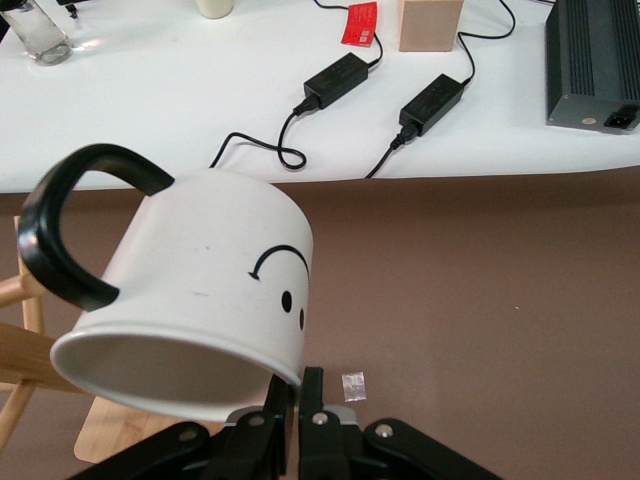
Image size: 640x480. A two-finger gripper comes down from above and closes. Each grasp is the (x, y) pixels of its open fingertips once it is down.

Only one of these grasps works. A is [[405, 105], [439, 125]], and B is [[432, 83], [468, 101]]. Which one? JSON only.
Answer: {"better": "A", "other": "off_balance"}

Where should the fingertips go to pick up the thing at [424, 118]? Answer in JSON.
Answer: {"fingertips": [[402, 103], [447, 123]]}

